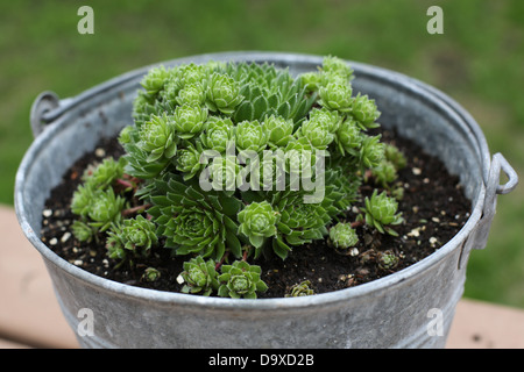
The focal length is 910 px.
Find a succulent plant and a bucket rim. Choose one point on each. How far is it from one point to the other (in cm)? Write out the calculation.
Succulent plant: at (241, 184), depth ~ 52.2 cm
Bucket rim: at (262, 302), depth ~ 49.7 cm
Difference across the image ~ 6.6 cm
Depth difference = 52.2 - 49.7 = 2.5 cm
Total distance = sqrt(difference across the image**2 + depth difference**2) = sqrt(6.6**2 + 2.5**2) = 7.1 cm
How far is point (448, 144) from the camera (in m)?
0.669
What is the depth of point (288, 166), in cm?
52.7
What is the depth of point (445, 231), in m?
0.626
